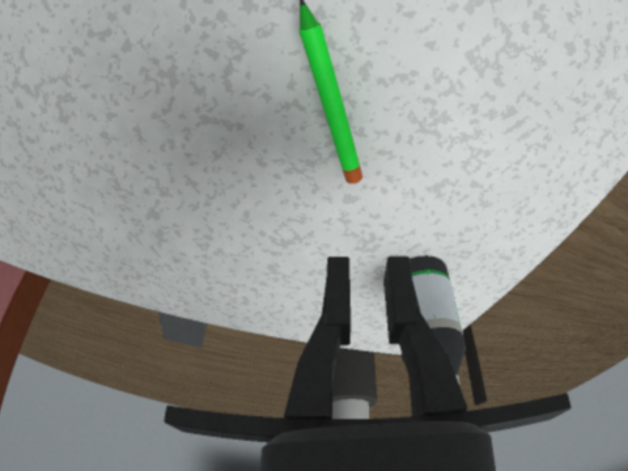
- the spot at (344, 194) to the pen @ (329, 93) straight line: 0.077 m
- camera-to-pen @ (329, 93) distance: 0.162 m
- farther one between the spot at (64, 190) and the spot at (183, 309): the spot at (183, 309)
